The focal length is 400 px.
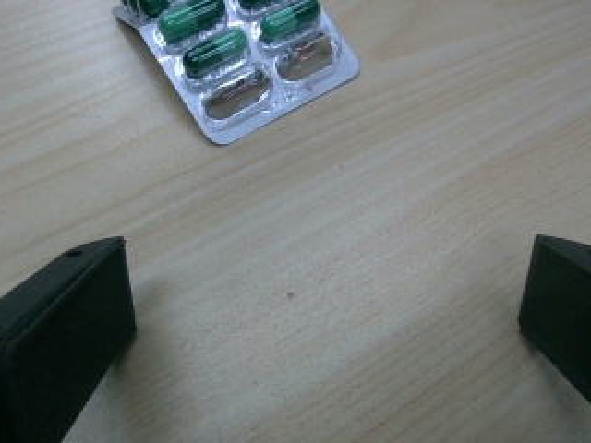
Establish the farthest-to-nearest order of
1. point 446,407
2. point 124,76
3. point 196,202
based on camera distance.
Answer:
point 124,76 > point 196,202 > point 446,407

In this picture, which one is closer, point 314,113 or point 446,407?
point 446,407

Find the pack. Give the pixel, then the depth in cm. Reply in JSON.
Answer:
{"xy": [239, 63], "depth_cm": 12.3}

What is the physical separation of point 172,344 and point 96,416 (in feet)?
0.071

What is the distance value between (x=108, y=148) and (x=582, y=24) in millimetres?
179

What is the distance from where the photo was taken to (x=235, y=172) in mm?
118

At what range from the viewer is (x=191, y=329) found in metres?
0.097

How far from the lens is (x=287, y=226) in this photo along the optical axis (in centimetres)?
11.1

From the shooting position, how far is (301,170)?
11.9 centimetres

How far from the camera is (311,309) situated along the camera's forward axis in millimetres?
100

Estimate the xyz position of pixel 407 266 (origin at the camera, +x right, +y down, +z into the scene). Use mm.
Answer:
(30, 12, 106)

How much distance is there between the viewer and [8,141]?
121 millimetres

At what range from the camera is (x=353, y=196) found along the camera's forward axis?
0.380 ft

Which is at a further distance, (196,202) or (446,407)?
(196,202)

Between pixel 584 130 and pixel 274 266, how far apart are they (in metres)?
0.110

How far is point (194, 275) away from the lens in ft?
0.340

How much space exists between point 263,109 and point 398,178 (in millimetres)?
47

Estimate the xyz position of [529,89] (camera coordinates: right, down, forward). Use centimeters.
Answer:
(8.0, -4.5, 13.7)
